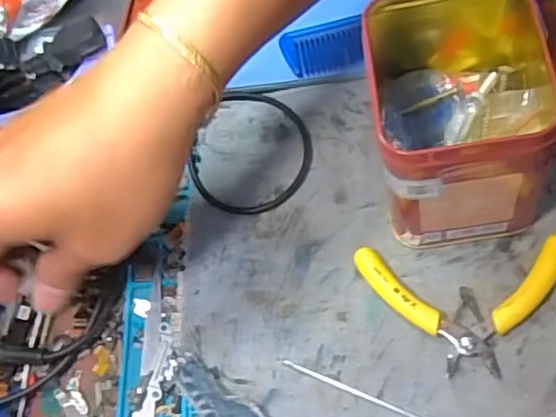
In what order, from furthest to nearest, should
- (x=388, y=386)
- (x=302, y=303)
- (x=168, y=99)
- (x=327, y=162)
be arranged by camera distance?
(x=327, y=162), (x=302, y=303), (x=388, y=386), (x=168, y=99)

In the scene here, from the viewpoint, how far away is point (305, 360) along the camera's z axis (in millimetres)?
315

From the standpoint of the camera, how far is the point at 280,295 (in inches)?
13.23

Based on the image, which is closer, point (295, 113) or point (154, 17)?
point (154, 17)

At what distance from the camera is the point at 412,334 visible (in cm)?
31.0

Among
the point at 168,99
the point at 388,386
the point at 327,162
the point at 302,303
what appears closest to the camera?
the point at 168,99

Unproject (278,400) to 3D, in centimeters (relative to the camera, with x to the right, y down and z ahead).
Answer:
(0.0, 9.5, 30.8)

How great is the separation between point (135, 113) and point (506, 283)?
0.650ft

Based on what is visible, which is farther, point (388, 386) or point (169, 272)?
point (169, 272)

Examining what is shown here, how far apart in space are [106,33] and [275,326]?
0.24 meters

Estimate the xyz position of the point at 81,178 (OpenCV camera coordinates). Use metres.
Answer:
(-0.079, -0.012, 0.254)

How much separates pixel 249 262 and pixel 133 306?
0.225 ft

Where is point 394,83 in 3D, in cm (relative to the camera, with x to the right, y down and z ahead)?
(6.3, -6.8, 33.6)

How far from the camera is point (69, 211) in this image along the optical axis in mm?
257

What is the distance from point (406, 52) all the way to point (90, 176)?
0.18 metres

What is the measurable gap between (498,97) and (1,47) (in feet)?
1.02

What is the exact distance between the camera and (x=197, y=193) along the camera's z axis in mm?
366

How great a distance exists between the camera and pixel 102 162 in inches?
10.00

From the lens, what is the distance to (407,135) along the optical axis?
0.32m

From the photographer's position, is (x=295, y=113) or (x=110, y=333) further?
(x=295, y=113)

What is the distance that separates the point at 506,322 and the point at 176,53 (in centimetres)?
19.7

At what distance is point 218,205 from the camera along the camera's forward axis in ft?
1.20

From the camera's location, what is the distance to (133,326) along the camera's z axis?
0.34 meters
